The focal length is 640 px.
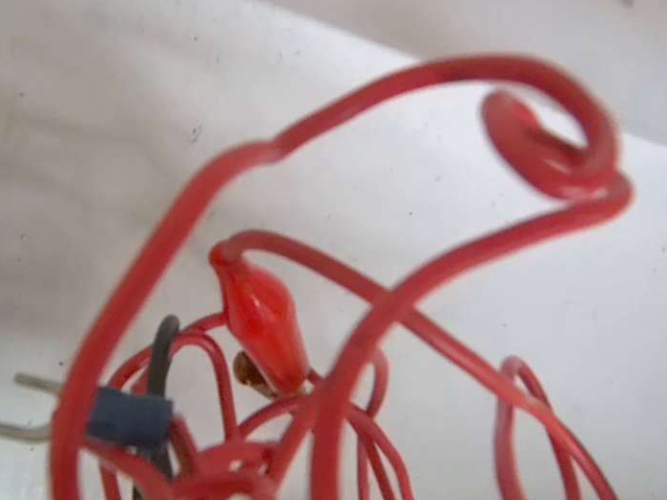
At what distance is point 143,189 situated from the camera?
16.8 centimetres

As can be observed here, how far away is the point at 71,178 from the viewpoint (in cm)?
15.5

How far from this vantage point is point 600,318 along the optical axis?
30.1 cm

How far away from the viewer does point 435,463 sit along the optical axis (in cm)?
24.9

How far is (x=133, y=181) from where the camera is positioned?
166 mm

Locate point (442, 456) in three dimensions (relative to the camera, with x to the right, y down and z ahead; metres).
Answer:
(0.039, 0.073, 0.251)

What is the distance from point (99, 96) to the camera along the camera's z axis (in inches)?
6.21

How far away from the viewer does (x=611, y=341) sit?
309 mm

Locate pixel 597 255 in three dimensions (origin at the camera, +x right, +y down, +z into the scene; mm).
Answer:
(108, 3, 295)

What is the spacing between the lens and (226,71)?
0.179 metres

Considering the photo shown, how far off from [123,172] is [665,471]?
31.1 cm

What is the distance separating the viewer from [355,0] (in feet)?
0.255

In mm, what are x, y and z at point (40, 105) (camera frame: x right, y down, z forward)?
(-72, -33, 149)
